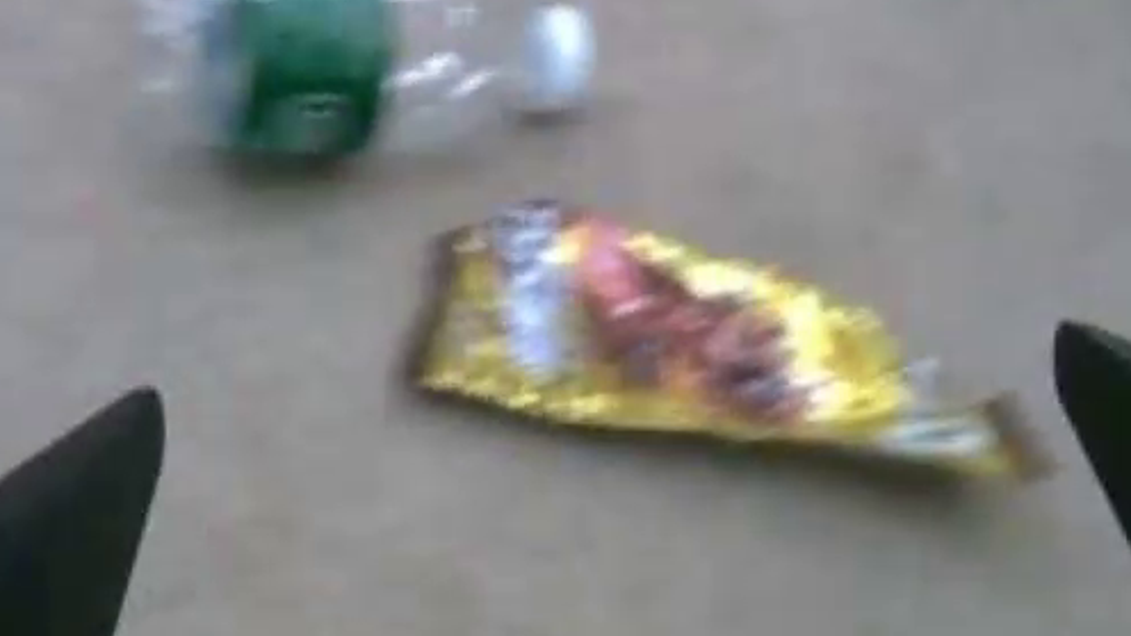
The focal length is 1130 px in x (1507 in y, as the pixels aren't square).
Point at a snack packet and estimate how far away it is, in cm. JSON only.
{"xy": [566, 318], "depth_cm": 37.9}
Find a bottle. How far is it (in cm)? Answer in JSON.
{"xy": [299, 51], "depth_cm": 37.7}
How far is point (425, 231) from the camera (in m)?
0.41
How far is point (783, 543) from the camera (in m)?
0.36
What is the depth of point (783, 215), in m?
0.46
